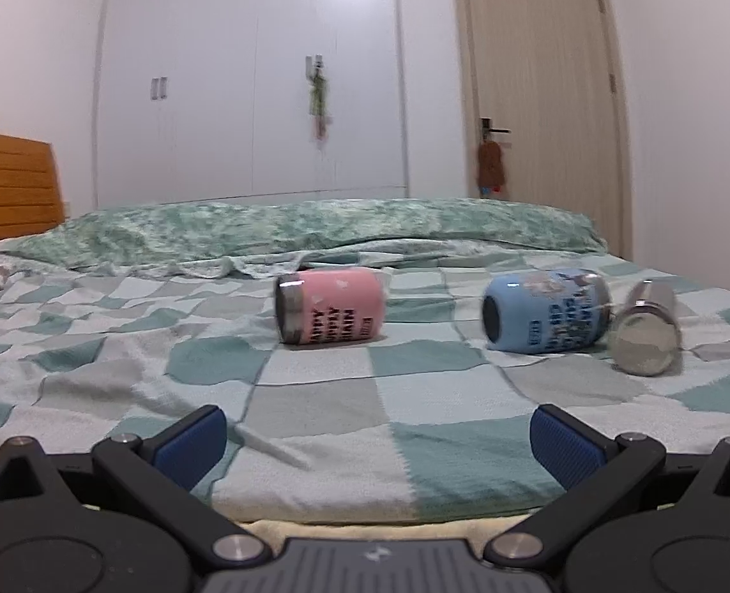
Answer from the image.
For pixel (257, 163) versus pixel (600, 403), closer to the camera is pixel (600, 403).
The z-distance from the camera to pixel (26, 140) is 5.4 feet.
The camera is separated from pixel (717, 153) by 5.0 feet.
For pixel (193, 210) versus pixel (166, 376), closer to the camera is pixel (166, 376).
From where the picture was taken, pixel (195, 144) is about 7.5 feet away.
The direct distance between pixel (195, 144) and pixel (193, 210) works out to 3.7 feet.
